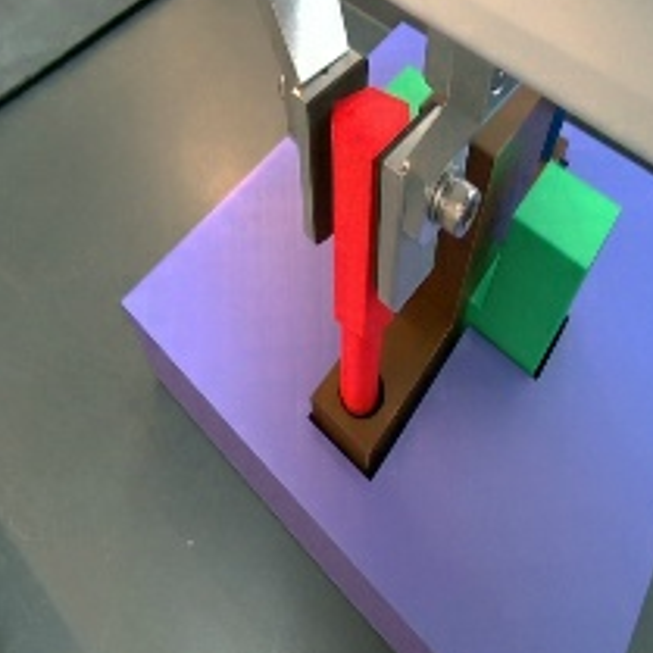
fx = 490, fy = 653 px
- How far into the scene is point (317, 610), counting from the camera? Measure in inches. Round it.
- 9 in
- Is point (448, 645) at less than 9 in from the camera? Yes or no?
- Yes
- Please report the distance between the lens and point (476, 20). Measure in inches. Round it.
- 3 in
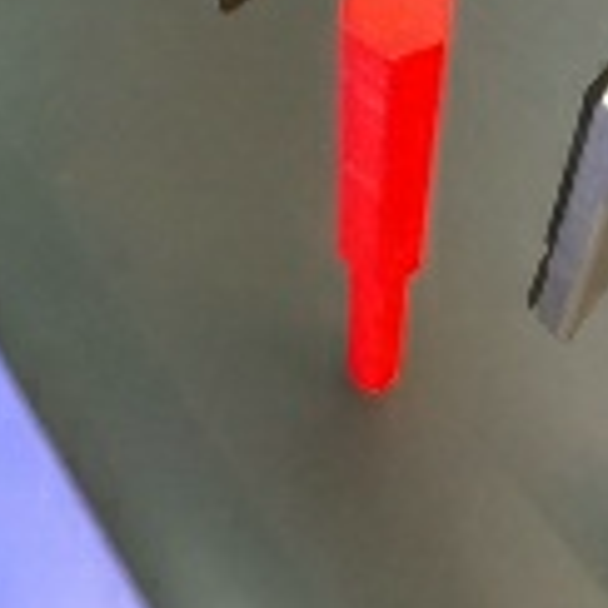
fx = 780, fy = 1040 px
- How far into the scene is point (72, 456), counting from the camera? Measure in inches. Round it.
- 8 in
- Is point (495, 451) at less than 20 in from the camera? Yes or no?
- Yes
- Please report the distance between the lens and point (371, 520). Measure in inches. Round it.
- 8 in
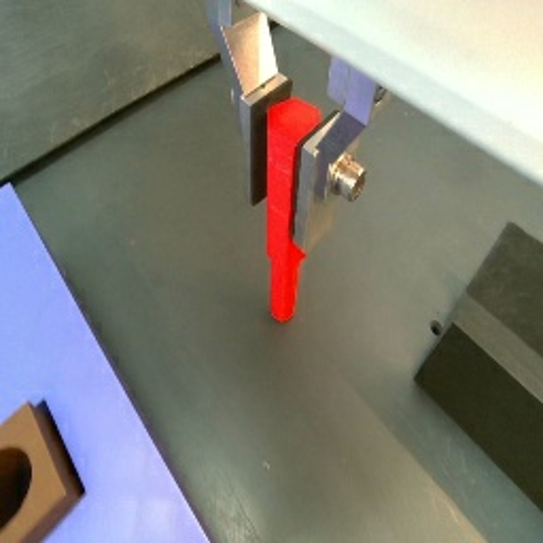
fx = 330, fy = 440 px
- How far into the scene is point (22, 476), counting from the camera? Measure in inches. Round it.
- 5 in
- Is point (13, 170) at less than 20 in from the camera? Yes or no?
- Yes
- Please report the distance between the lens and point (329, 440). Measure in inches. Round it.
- 7 in
